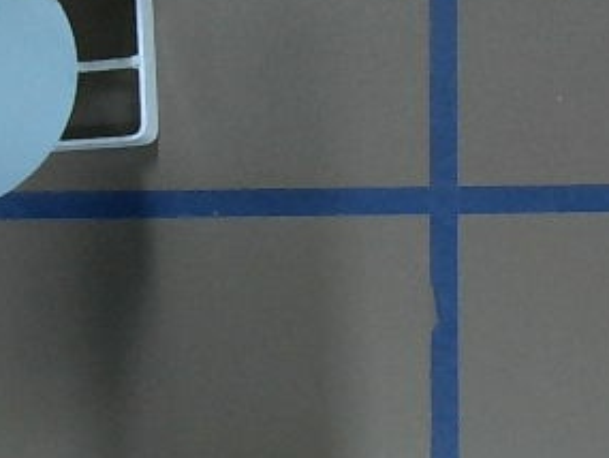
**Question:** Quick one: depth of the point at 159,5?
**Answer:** 14.3 in

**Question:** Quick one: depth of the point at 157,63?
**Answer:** 14.2 in

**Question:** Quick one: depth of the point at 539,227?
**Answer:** 13.4 in

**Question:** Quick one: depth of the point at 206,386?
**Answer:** 14.1 in

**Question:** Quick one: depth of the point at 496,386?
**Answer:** 13.4 in

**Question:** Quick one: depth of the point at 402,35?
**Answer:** 13.7 in

